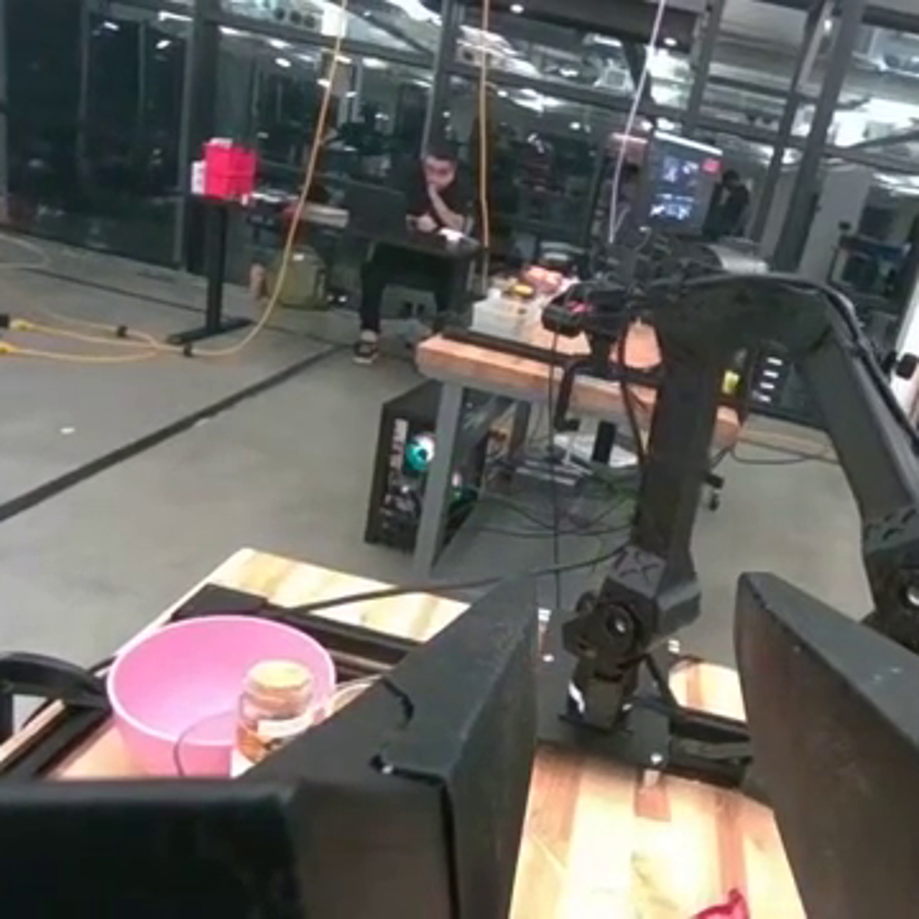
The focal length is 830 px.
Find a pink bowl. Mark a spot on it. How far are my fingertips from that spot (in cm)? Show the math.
Where the fingertips would meet: at (651, 612), depth ≈ 11.0 cm
Pink bowl: at (179, 667), depth ≈ 61.4 cm
Ahead = object depth - fingertip depth = 61.4 - 11.0 = 50.4 cm
Right of the fingertips ≈ -30.5 cm
Down from the fingertips ≈ 13.0 cm
Total distance = √(ahead² + right² + down²) = √(50.4² + (-30.5)² + 13.0²) = 60.3 cm
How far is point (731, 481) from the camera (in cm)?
399.2
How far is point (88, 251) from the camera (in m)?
5.205
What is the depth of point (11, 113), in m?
4.946
